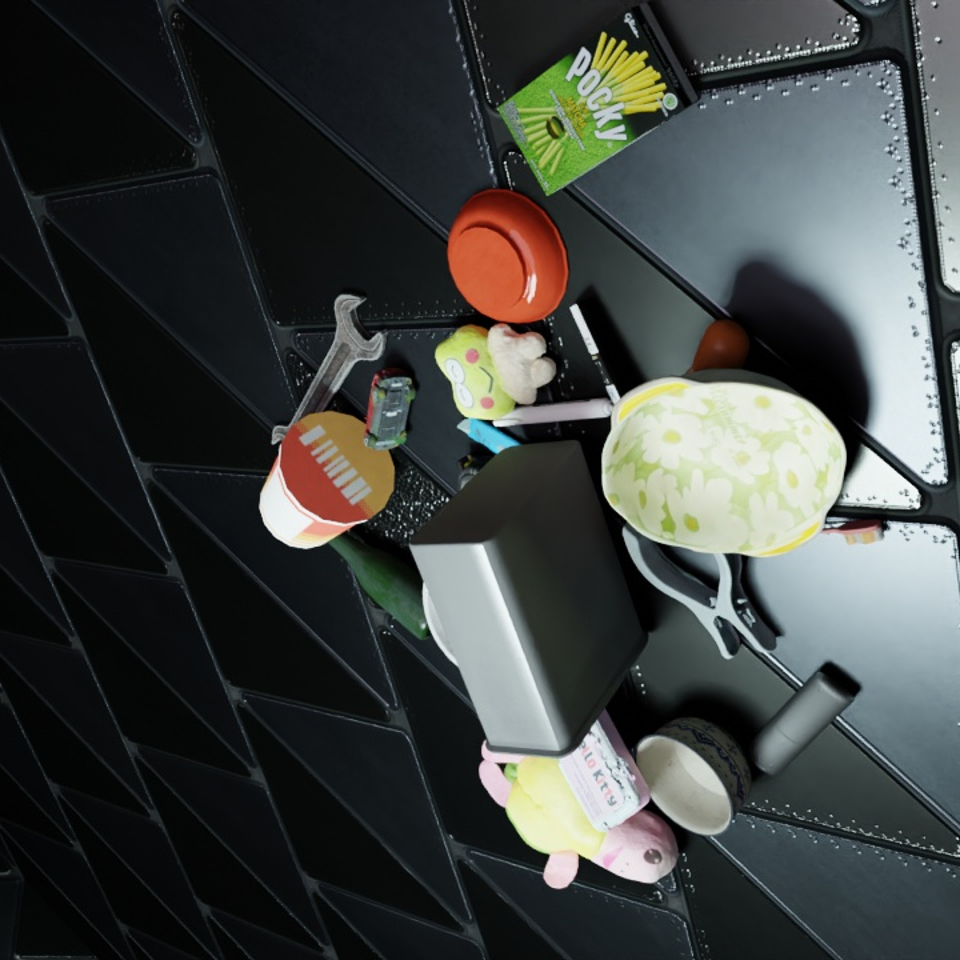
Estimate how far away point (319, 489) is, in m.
1.24
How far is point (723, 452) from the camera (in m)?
0.94
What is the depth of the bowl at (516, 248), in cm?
106.4
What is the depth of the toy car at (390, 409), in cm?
123.3
